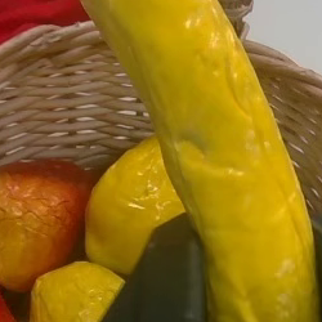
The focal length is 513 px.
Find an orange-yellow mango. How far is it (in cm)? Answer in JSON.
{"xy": [26, 219], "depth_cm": 20.8}
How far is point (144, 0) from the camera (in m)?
0.088
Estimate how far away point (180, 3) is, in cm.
8.6
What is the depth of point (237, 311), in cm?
7.4
